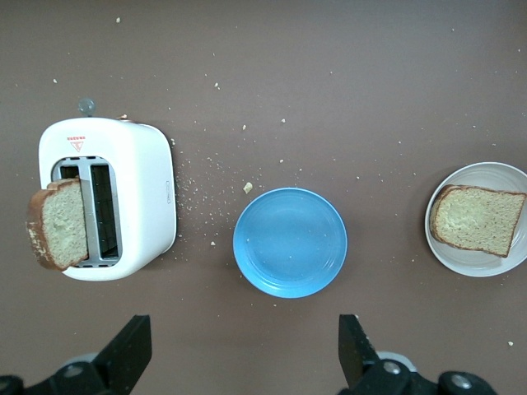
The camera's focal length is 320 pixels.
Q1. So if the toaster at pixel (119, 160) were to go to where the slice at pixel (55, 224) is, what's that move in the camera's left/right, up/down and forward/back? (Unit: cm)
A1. left: 5.9, down: 8.0, back: 3.8

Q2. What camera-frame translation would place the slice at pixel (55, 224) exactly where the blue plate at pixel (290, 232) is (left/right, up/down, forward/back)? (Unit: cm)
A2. right: 29.1, down: 2.9, forward: 19.8

